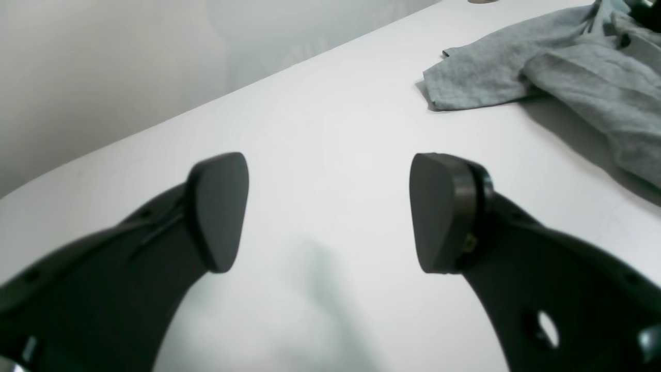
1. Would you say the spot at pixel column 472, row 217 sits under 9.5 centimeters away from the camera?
yep
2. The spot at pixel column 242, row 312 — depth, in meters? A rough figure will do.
Looks like 0.20 meters.
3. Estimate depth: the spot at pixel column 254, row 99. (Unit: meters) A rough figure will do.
It's about 0.43 meters away.
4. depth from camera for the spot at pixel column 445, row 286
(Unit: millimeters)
Close to 188 millimeters.
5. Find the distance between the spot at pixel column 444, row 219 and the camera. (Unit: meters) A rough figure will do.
Roughly 0.08 meters from the viewpoint.
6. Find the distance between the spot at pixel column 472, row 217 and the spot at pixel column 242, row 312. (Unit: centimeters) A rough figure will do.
Somewhere around 18 centimeters.
